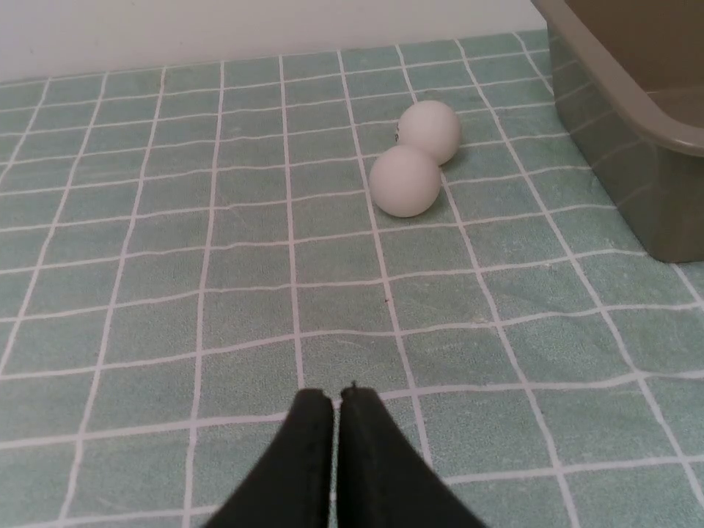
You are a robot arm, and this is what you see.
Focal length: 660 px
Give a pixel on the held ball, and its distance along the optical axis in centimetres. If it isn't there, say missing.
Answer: missing
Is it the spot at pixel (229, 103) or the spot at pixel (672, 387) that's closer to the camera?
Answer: The nearer one is the spot at pixel (672, 387).
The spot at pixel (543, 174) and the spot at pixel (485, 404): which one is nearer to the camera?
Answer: I'd say the spot at pixel (485, 404).
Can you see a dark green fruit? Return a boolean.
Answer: False
